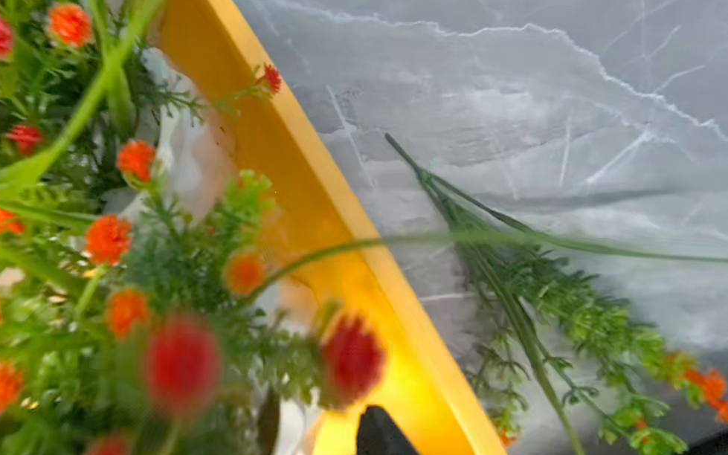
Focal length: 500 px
what depth is the surface at (x=578, y=405) at

9.1 inches

Which has the larger depth value, the surface at (x=726, y=433) or the surface at (x=308, y=136)?

the surface at (x=726, y=433)

Which is closer to the camera if you compare the surface at (x=520, y=302) and the surface at (x=39, y=124)?

the surface at (x=39, y=124)

What is the true 3D distance from the surface at (x=621, y=1) to the surface at (x=308, y=136)?

6.2 inches

How far off is the surface at (x=401, y=57) from whoever took this picture?

9.6 inches

